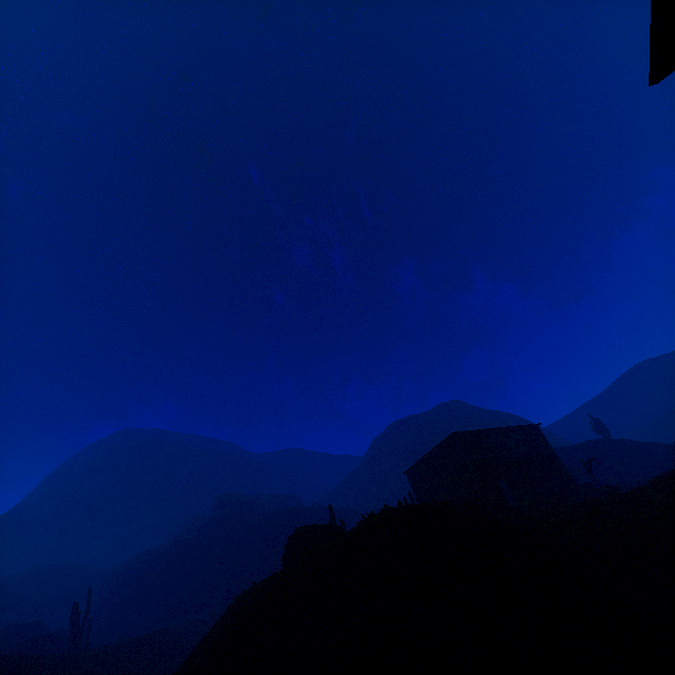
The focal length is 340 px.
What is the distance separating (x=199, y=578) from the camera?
42.3m

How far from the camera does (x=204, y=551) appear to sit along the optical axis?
4616 cm

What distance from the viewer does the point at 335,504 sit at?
230ft

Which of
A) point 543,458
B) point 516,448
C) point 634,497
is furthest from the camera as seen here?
point 516,448

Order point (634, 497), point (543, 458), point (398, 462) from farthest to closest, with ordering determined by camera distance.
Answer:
1. point (398, 462)
2. point (543, 458)
3. point (634, 497)

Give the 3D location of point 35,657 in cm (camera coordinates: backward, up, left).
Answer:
(-2400, -2276, 2149)

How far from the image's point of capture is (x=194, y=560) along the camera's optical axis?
45.1 m

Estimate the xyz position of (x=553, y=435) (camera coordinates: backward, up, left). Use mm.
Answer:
(-67562, -19530, -43177)

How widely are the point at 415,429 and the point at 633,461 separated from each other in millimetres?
39104

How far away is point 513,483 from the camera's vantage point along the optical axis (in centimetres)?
2567

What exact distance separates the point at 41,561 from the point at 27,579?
56.8 feet

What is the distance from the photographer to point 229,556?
44375 mm

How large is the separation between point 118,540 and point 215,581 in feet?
137

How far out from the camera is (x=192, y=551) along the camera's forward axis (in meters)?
46.8

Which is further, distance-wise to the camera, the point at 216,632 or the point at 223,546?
the point at 223,546

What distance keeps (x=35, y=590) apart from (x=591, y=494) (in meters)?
72.1

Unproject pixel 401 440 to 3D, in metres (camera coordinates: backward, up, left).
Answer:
(-71.88, -21.90, -13.59)

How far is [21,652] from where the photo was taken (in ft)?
101

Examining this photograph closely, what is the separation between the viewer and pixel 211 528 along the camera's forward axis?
51844mm

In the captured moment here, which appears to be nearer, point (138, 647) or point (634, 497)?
point (634, 497)

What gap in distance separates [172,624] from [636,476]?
5324cm

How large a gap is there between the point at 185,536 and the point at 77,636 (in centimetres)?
2586

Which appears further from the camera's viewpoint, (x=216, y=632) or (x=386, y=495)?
(x=386, y=495)
